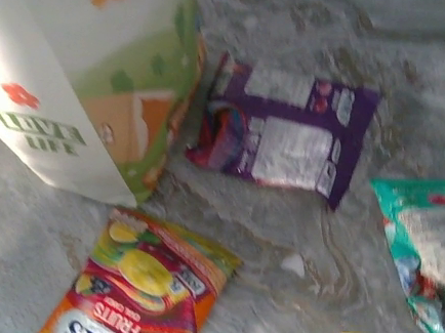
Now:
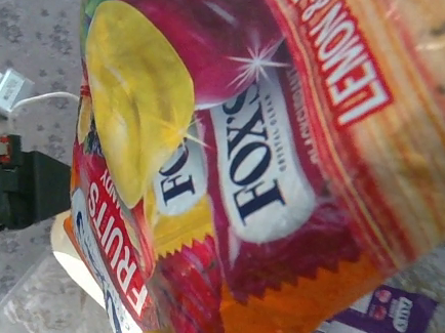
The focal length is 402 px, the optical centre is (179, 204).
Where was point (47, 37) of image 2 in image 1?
out of view
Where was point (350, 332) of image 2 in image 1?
[287, 129]
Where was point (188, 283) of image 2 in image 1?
moved
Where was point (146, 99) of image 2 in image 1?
moved
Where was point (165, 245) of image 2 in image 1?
moved
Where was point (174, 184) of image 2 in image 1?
moved
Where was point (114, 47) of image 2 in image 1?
moved
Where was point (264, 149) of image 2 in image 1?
moved
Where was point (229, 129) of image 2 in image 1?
moved
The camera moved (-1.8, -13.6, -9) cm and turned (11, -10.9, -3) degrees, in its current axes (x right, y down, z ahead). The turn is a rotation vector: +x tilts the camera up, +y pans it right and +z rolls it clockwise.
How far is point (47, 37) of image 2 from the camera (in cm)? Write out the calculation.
In image 1: out of view, so can't triangulate
Depth by eye ≈ 61.0 cm
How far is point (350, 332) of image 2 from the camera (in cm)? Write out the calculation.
In image 1: (287, 129)
Lens distortion: small
Without the rotation = (287, 129) rotated by (-11, 10.9, 3) degrees = (374, 213)
Disparity in y = 213 - 332 = -119 px
Pixels from centre = 213 - 204 = 9 px
Depth = (focal length × move down - pixels from centre × move ahead) / disparity = (402 × (-13.6) - 9 × (-9)) / (-119) = (-5467.2 - (-81)) / (-119) = -5386.2 / (-119) = 45.3 cm
